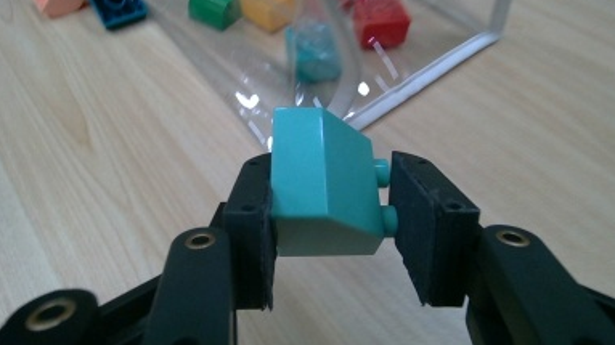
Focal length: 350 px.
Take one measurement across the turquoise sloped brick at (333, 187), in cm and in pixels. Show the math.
Real size ≈ 3.7 cm
Edges: (333, 114), (333, 254)
Apparent size = 254 - 114 = 140 px
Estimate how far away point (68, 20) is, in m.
0.256
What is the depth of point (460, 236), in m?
0.071
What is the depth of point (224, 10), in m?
0.244
